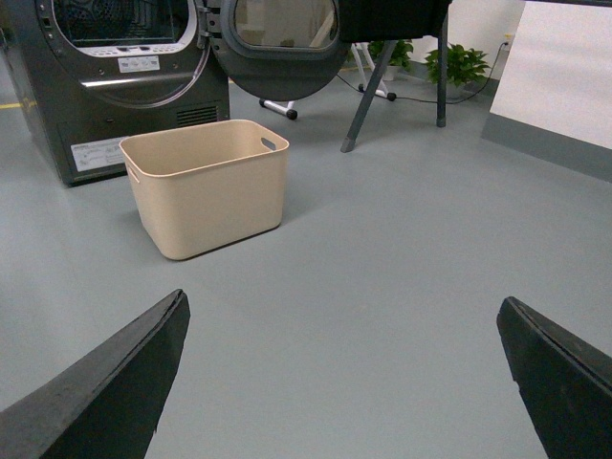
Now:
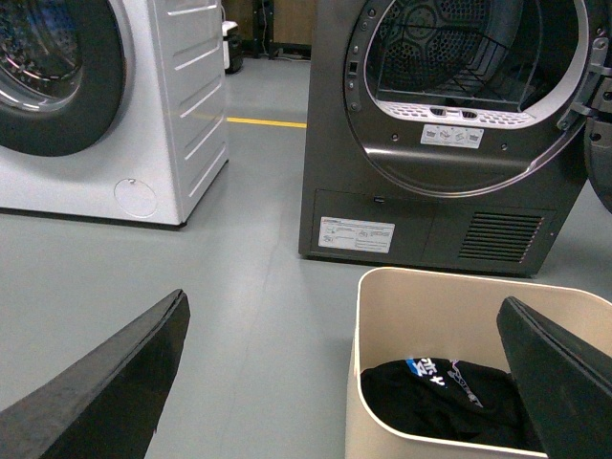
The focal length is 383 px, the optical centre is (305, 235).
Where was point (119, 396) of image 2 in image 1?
on the gripper
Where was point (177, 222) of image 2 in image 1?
hidden
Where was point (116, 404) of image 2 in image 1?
on the gripper
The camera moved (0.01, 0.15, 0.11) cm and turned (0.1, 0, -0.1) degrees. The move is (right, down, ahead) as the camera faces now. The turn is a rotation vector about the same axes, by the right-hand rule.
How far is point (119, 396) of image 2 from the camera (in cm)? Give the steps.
Same point in image 1: it moves with the camera, so can't triangulate
Depth by eye ≈ 6.9 cm
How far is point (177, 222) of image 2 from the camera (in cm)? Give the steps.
Same point in image 1: hidden, so can't triangulate
Depth by eye ≈ 104.8 cm
